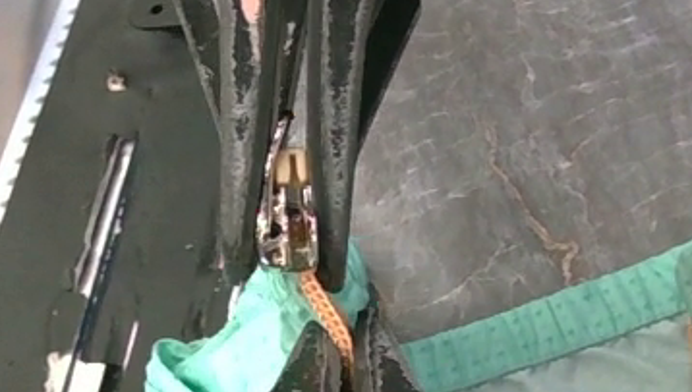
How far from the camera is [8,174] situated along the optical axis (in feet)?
1.199

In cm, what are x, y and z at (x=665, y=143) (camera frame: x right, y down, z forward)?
(11.3, -1.8, 29.5)

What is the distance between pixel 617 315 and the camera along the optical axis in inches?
10.36

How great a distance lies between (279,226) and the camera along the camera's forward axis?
0.129 m

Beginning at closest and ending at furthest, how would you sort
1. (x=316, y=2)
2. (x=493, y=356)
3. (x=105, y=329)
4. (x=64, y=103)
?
(x=316, y=2), (x=493, y=356), (x=105, y=329), (x=64, y=103)

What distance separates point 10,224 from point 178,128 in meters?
0.081

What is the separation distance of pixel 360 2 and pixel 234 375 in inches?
6.27

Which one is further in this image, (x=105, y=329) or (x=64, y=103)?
(x=64, y=103)

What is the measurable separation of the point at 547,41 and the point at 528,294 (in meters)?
0.110

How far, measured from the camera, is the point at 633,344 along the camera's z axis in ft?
0.849

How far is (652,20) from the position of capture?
32.4 cm

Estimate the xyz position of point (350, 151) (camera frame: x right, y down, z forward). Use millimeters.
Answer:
(1, -7, 130)

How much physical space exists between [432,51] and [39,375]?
7.78 inches

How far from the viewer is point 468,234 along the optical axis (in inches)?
11.67

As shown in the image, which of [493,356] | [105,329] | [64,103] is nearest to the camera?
[493,356]

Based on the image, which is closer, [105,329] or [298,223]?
[298,223]

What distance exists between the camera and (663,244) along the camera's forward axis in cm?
27.6

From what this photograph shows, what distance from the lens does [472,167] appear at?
31.1 cm

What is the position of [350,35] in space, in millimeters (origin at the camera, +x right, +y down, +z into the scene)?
(1, -24, 127)

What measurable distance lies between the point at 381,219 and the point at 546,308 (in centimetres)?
7.1

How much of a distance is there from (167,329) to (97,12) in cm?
17.5

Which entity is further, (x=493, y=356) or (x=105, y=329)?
(x=105, y=329)

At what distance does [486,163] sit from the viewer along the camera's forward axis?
12.20 inches
